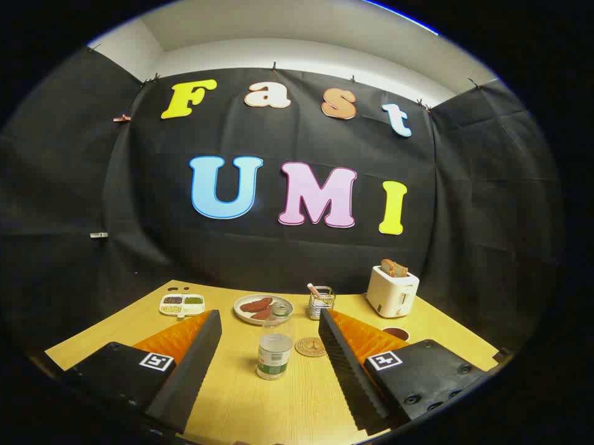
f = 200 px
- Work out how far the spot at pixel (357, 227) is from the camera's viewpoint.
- approximately 90.3 centimetres
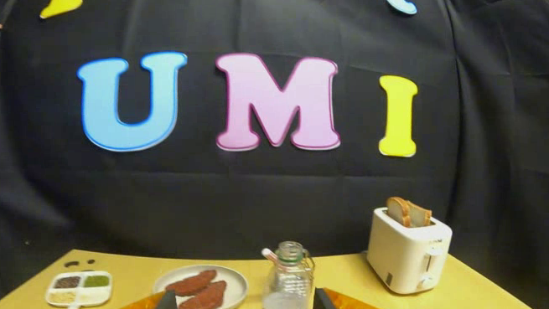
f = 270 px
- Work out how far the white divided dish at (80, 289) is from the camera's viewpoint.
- approximately 38.7 centimetres
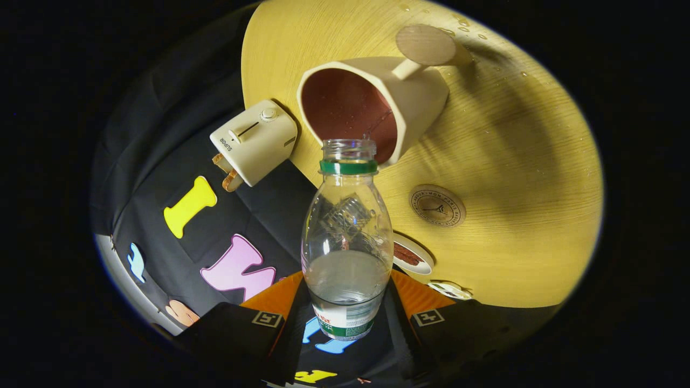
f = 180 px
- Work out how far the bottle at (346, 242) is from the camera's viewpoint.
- approximately 8.7 centimetres
